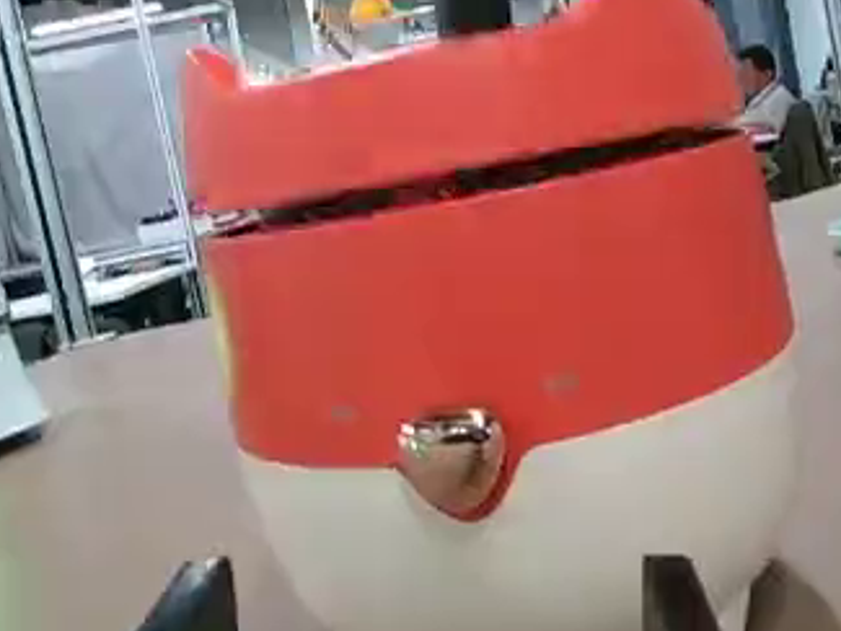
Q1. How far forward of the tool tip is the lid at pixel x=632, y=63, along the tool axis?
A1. 9.8 centimeters.

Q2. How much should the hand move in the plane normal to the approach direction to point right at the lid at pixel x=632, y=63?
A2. Right: 4.0 centimeters, up: 8.5 centimeters.

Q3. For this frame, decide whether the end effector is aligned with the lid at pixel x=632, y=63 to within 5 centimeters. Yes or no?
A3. No.

